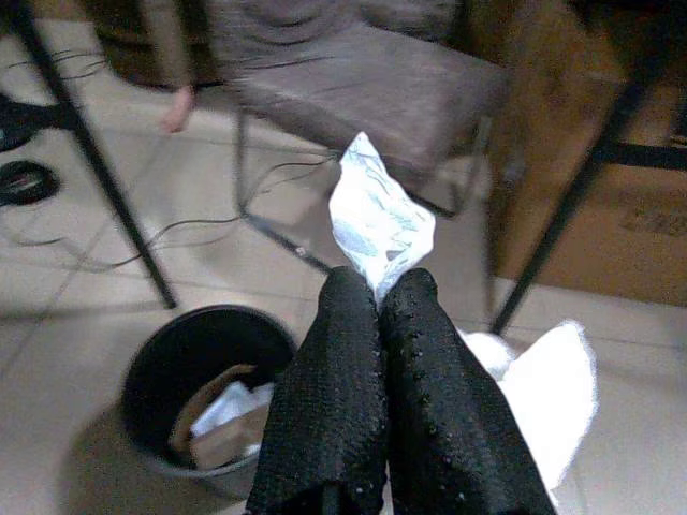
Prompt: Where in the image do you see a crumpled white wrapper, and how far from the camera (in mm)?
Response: 377,220, 100 mm

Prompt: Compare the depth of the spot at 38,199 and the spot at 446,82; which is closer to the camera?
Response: The spot at 446,82

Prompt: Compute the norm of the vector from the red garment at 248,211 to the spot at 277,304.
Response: Red garment not found

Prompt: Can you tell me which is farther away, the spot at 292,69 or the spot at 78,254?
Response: The spot at 78,254

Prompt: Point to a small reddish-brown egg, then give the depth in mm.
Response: Not in this picture

